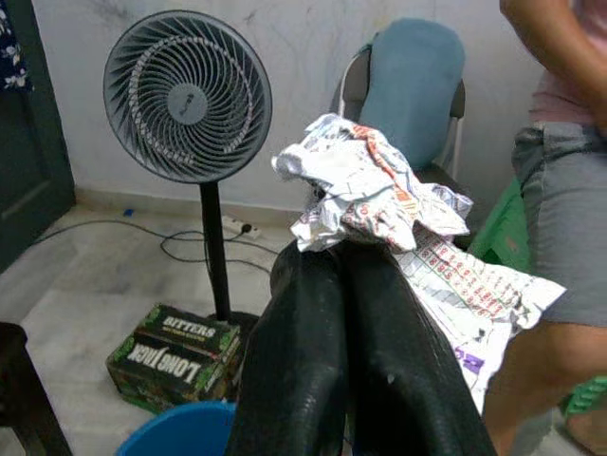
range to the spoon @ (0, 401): not in frame
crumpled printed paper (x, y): (380, 200)
